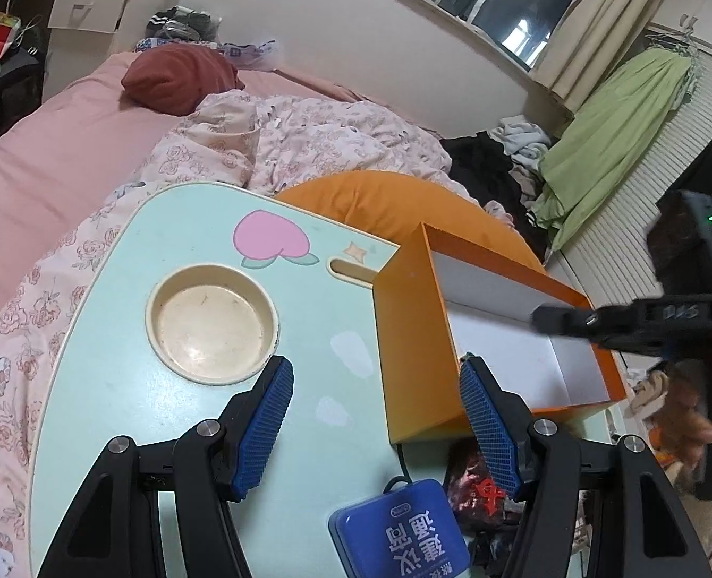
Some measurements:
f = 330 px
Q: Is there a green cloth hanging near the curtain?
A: Yes, there is.
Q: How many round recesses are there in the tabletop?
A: One
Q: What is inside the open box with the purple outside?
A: The open box is orange on the outside, not purple, and it looks empty.
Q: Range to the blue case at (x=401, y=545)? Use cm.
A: 12.2 cm
